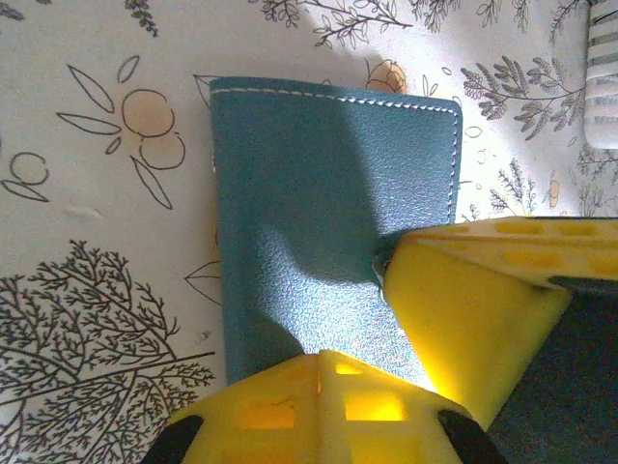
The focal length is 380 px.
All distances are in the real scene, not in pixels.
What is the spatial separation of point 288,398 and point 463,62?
131mm

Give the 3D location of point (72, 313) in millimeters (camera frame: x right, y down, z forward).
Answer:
(-49, 16, 76)

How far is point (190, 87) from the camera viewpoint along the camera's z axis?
8.4 cm

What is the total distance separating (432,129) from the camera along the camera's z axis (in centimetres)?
10.2

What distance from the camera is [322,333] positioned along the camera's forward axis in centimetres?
9.4

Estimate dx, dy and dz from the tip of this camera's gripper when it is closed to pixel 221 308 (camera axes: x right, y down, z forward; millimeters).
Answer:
(-24, -15, 0)

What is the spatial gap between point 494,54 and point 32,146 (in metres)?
0.158

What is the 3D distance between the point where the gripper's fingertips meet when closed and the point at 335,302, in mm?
17

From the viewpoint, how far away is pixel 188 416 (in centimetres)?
6.4

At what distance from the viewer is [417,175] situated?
102 millimetres

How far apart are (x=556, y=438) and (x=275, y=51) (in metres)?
0.100

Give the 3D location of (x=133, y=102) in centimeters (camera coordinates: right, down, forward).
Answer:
(-3.7, -2.7, 7.8)

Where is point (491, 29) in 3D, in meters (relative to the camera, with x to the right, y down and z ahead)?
(0.071, -0.080, 0.147)

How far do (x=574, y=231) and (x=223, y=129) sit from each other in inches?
3.21

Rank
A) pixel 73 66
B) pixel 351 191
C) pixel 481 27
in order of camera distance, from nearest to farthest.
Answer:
pixel 73 66 < pixel 351 191 < pixel 481 27

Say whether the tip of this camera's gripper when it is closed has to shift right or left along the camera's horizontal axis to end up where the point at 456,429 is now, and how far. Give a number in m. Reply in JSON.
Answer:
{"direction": "right", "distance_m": 0.020}

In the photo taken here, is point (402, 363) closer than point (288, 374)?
No

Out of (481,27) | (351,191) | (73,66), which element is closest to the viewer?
(73,66)

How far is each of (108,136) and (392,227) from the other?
7.0cm

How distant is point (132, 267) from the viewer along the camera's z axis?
0.266 feet

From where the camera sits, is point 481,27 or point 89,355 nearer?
point 89,355

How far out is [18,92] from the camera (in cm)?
6.7

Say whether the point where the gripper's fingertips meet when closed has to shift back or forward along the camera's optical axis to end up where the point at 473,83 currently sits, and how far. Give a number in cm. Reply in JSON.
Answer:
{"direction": "forward", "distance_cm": 5.0}

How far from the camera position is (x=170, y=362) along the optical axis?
0.088 meters

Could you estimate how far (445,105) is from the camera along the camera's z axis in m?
0.104

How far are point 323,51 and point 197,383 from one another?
0.305 feet

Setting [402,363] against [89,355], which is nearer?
[89,355]
